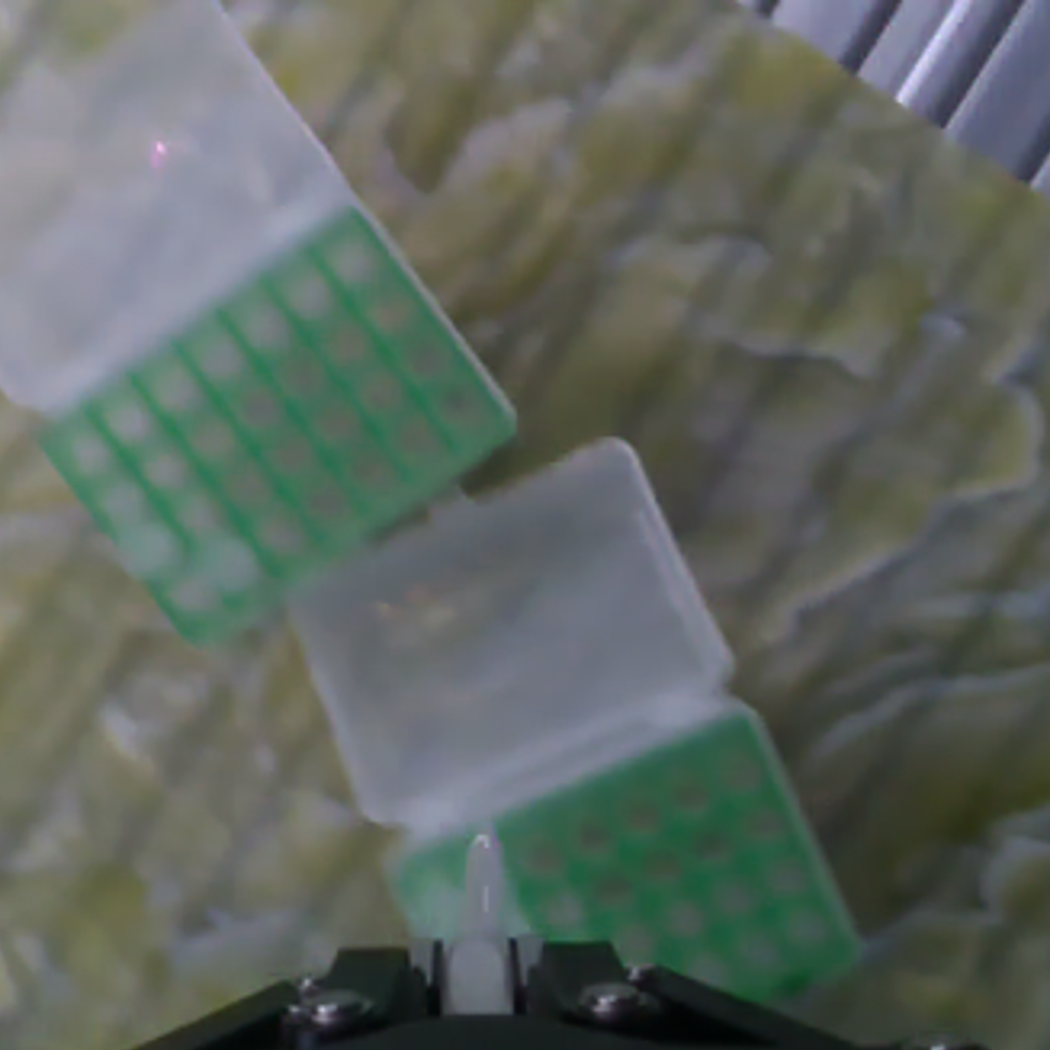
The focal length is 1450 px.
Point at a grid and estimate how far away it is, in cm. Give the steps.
Position in the image: (316, 406)
Edges: (121, 549), (440, 316)
Size in pixels = √((440 − 121)² + (549 − 316)²) = 395 px
Actual size ≈ 11.9 cm
Depth = focal length × actual size ÷ size in pixels = 1450 × 11.9 ÷ 395 = 43.7 cm
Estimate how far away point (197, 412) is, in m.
0.438
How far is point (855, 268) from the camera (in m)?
0.564
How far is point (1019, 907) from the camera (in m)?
0.582
